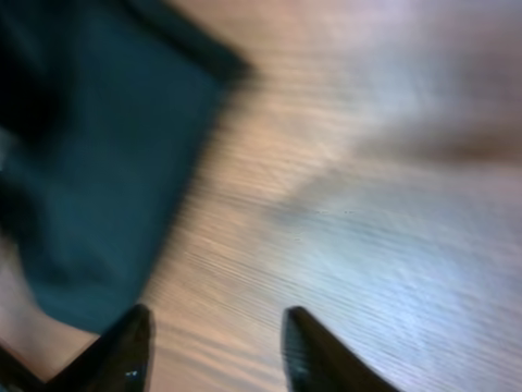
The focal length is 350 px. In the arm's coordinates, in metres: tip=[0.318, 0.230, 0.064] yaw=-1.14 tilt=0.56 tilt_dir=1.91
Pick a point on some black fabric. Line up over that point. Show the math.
Black fabric: at (124, 83)
Spot straight below the gripper: (307, 221)
Offset right in the picture ≈ -0.092 m
Offset up in the picture ≈ 0.054 m
Picture right, in the arm's axes = (cos(yaw), sin(yaw)) = (cos(-1.14), sin(-1.14)) = (0.418, -0.909)
Picture up, in the arm's axes = (-sin(yaw), cos(yaw)) = (0.909, 0.418)
Move = offset right · picture right + offset up · picture up = -0.092 · (0.418, -0.909) + 0.054 · (0.909, 0.418) = (0.011, 0.106) m
Goal = tip + move = (0.318, 0.230) + (0.011, 0.106) = (0.329, 0.336) m
Distance to move = √(0.011² + 0.106²) = 0.107 m
Lined up before the move (within 0.02 m)? 0.107 ≥ 0.02, so no
